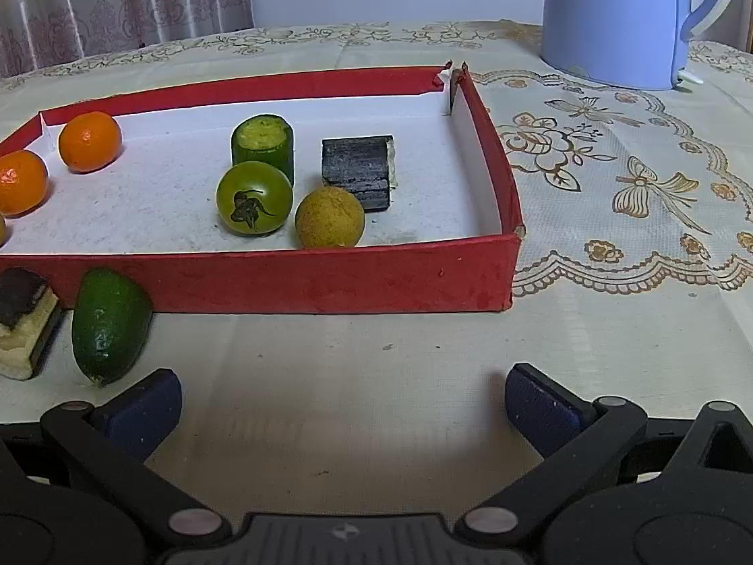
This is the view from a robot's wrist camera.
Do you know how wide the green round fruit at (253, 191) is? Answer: 0.034 m
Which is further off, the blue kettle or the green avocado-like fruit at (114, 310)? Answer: the blue kettle
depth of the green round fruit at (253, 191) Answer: 0.214 m
